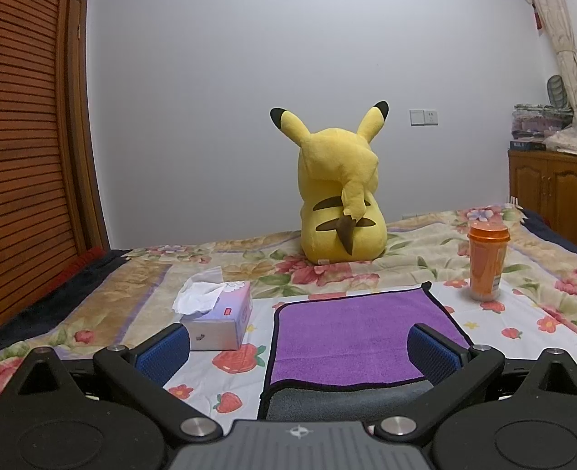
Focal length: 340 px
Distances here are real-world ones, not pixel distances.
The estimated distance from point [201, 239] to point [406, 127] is 4 feet.
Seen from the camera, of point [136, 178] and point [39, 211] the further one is point [136, 178].
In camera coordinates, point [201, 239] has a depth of 6 feet.
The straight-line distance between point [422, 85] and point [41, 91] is 6 feet.
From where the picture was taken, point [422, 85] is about 6 feet away.
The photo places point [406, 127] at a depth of 6 feet.
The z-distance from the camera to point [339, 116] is 6 feet.
